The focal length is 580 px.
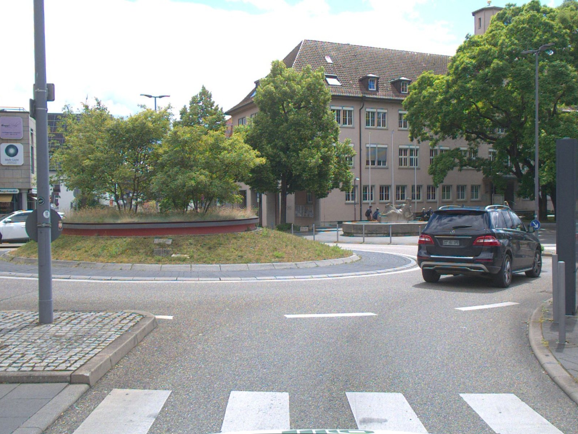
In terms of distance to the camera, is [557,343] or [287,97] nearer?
[557,343]

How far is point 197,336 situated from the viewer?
23.6ft

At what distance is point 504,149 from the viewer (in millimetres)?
43695

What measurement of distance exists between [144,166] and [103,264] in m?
4.82

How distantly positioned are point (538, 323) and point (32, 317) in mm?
6877

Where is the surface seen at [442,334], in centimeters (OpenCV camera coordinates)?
(203, 148, 768)

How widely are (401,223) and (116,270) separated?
2376cm

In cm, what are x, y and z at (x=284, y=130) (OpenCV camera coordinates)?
(-33, -594, 4217)

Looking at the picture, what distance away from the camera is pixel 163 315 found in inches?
339

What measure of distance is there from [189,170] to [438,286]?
9151 millimetres

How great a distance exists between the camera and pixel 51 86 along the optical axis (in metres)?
6.98

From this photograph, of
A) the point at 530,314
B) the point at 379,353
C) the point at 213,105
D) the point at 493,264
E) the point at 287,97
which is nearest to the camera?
the point at 379,353

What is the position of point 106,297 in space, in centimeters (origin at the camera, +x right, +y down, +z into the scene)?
(-331, 139, 1060)

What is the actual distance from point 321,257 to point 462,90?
2672 centimetres

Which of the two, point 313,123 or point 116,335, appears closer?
point 116,335

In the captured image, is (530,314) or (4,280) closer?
(530,314)

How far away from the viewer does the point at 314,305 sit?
9904 mm

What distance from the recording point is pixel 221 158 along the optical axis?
1849 cm

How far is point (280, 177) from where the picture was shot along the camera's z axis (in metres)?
44.1

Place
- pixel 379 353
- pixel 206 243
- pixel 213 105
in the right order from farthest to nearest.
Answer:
1. pixel 213 105
2. pixel 206 243
3. pixel 379 353

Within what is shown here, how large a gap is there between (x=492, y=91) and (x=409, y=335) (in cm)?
4363

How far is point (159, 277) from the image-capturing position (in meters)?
14.1

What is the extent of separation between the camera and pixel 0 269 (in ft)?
51.2
